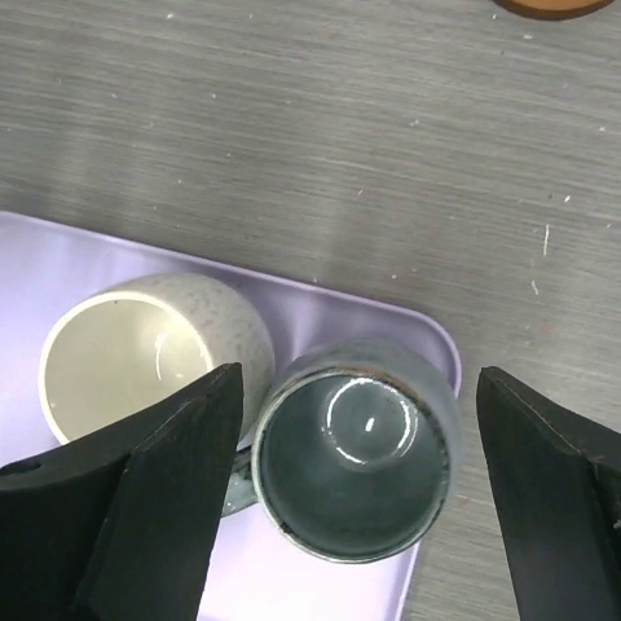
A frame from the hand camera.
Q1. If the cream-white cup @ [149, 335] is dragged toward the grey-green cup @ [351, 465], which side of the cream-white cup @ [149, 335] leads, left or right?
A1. right

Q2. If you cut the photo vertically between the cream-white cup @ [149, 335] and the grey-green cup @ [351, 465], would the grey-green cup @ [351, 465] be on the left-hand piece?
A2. no

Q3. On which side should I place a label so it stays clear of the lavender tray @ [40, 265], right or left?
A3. right

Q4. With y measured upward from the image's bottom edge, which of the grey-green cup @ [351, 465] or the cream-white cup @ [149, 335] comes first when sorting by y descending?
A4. the cream-white cup

